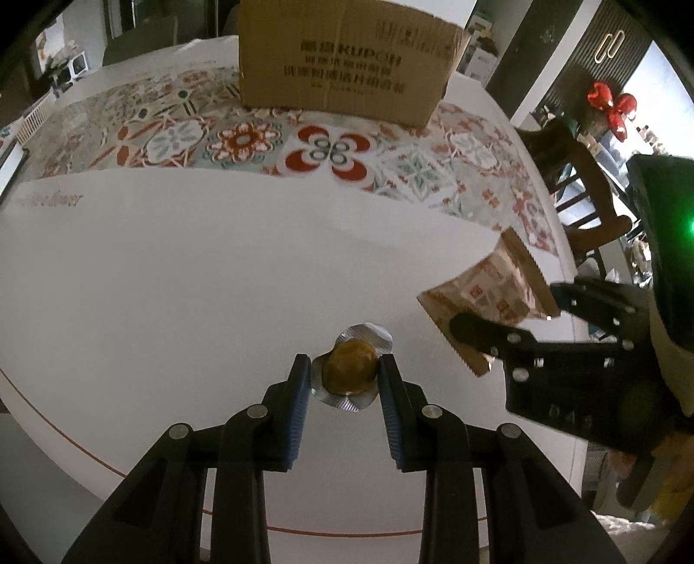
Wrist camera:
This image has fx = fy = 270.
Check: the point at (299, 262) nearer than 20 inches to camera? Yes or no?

yes

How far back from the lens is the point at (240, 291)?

167 millimeters

